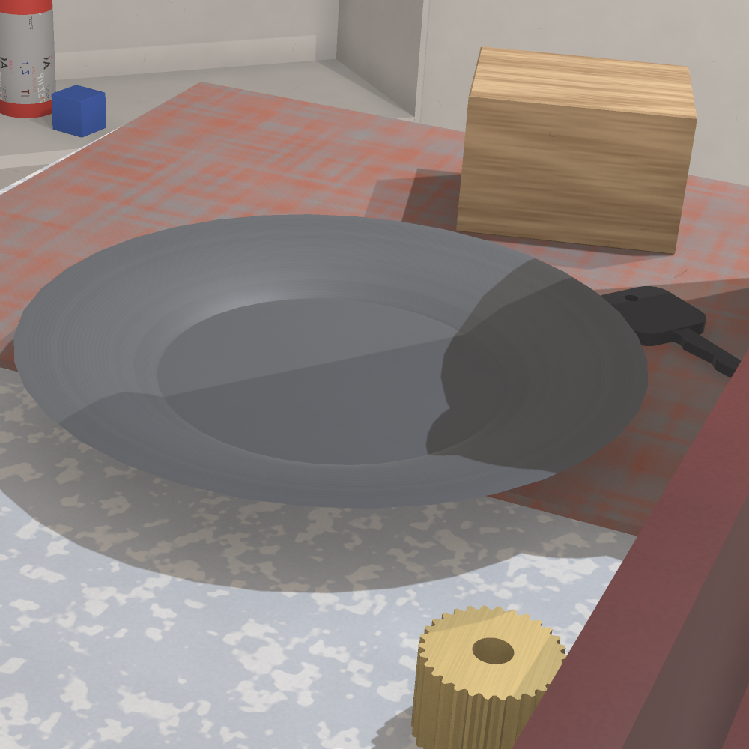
> Could you estimate how far the spot at pixel [726, 249] is from the camera?
The spot at pixel [726, 249] is at a depth of 48.0 cm.
> Which is nearer in depth, the key at [669, 323] or the spot at pixel [601, 586]?
In the comparison between the key at [669, 323] and the spot at pixel [601, 586], the closer to the camera is the spot at pixel [601, 586].
> Between the gear at [481, 678] and the plate at [330, 361], which is further from where the shot was taken?
Between the gear at [481, 678] and the plate at [330, 361], the one that lies farther from the camera is the plate.
> How far is the key at [669, 323] from the block at [577, 150]?
Straight-line distance, the key at [669, 323] to the block at [577, 150]: 6.9 cm.
